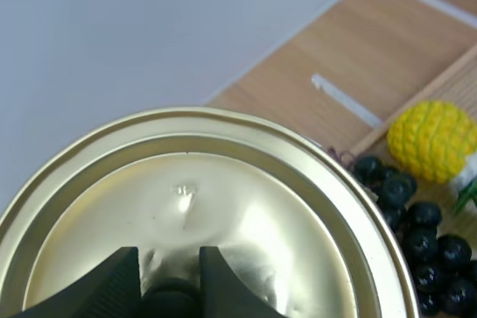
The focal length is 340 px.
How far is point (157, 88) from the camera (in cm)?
36.4
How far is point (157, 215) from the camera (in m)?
0.145
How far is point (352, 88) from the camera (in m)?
0.354
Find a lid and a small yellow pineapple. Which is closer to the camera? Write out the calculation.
Lid: at (171, 181), depth ≈ 14.7 cm
Small yellow pineapple: at (433, 139), depth ≈ 25.1 cm
Comparison: 14.7 < 25.1
Answer: lid
